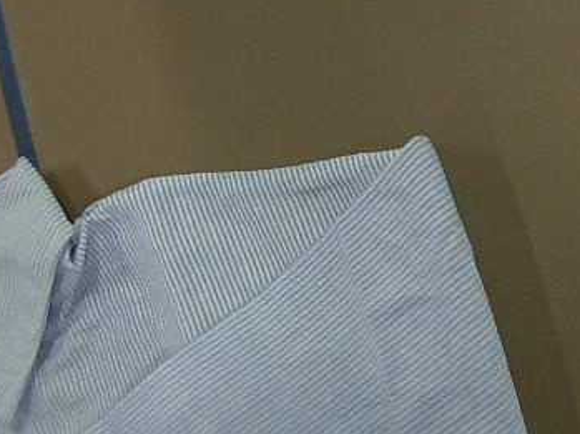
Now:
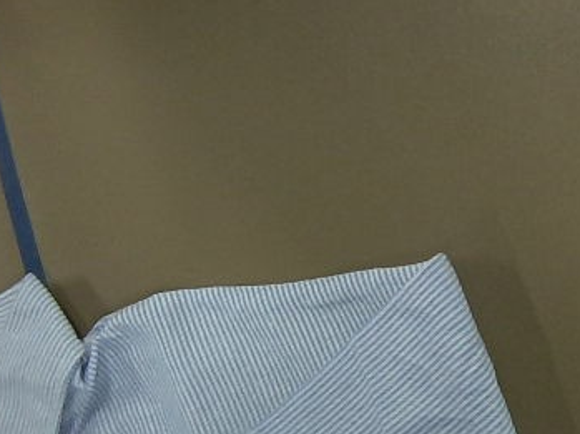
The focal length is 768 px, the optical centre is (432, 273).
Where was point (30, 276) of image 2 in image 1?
[23, 160]
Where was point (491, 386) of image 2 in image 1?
[468, 264]
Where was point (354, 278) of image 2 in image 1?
[339, 162]
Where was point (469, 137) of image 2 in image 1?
[456, 21]
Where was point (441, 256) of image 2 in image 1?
[422, 139]
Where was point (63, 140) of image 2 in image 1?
[59, 28]
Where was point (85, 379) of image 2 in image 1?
[74, 260]
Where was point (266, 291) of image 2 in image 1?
[253, 176]
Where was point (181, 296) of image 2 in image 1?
[170, 181]
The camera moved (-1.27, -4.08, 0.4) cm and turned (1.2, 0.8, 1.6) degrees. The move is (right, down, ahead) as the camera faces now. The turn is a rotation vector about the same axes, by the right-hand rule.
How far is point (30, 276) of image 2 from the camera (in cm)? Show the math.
In image 1: (23, 160)
Lens distortion: small
With the camera's turn undone = (23, 160) rotated by (-1.2, -0.8, -1.6) degrees = (7, 187)
Shift in y = 187 - 276 = -89 px
Pixels from centre = 187 - 273 = -86 px
Depth = (focal length * move down - pixels from centre * move ahead) / shift = (768 * (-4.08) - (-86) * 0.4) / (-89) = (-3133.44 - (-34.4)) / (-89) = -3099.04 / (-89) = 34.8 cm
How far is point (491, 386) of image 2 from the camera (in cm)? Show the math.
In image 1: (468, 264)
Lens distortion: small
With the camera's turn undone = (468, 264) rotated by (-1.2, -0.8, -1.6) degrees = (457, 279)
Shift in y = 279 - 386 = -107 px
Pixels from centre = 279 - 273 = 6 px
Depth = (focal length * move down - pixels from centre * move ahead) / shift = (768 * (-4.08) - 6 * 0.4) / (-107) = (-3133.44 - 2.4) / (-107) = -3135.84 / (-107) = 29.3 cm
